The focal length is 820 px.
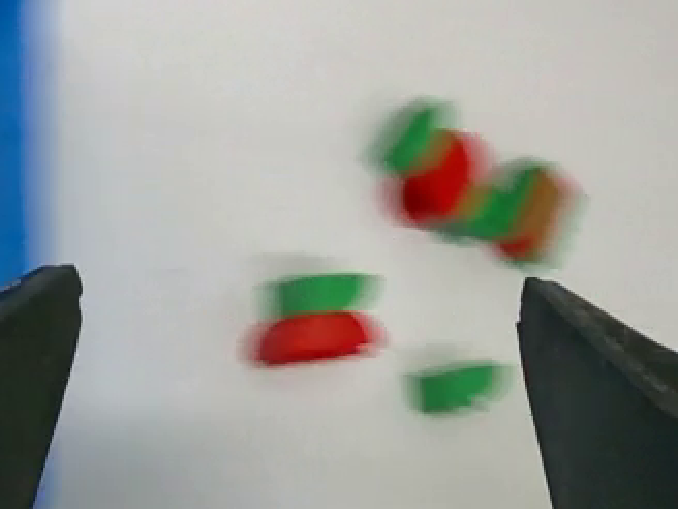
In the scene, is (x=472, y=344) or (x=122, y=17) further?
(x=472, y=344)

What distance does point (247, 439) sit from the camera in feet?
1.35

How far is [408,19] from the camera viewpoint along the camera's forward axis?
54.8 centimetres

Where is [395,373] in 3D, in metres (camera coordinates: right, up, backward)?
(0.033, -0.068, -0.478)

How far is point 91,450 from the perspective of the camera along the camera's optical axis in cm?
36.4

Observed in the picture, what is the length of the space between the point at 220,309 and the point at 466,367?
147mm

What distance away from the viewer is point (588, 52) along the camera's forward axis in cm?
67.2

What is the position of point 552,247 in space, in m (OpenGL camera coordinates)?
(0.154, 0.006, -0.589)

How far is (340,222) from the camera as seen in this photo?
1.560ft

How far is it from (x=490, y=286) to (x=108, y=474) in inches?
10.96

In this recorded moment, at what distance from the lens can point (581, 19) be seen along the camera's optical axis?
678mm

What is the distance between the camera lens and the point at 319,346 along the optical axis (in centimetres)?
41.0

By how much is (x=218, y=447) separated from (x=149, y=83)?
188mm

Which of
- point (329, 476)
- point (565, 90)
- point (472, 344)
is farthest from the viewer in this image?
point (565, 90)

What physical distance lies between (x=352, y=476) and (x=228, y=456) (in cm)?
7.7

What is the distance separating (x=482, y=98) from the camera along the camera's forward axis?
0.58 m

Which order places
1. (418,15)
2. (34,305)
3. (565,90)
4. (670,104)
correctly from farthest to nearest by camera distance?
1. (670,104)
2. (565,90)
3. (418,15)
4. (34,305)

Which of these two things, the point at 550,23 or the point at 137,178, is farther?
the point at 550,23

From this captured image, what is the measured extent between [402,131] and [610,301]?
242 millimetres

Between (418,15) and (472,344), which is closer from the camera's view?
(472,344)

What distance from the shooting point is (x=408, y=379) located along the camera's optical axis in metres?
0.48

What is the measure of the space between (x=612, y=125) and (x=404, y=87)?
0.23 m

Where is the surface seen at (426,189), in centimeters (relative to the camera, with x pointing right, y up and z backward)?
(5.2, 3.9, -48.0)
